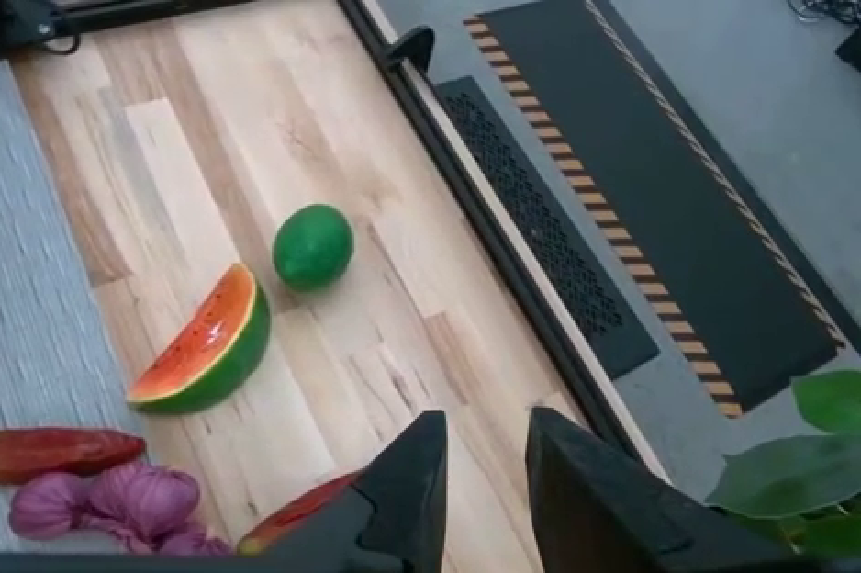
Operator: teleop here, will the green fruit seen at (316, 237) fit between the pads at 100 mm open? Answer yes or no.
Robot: yes
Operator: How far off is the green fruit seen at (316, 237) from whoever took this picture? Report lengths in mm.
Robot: 513
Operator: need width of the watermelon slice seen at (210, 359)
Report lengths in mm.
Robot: 68
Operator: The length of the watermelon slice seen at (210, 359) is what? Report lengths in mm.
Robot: 124
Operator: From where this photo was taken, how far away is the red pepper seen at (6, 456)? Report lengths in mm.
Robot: 423
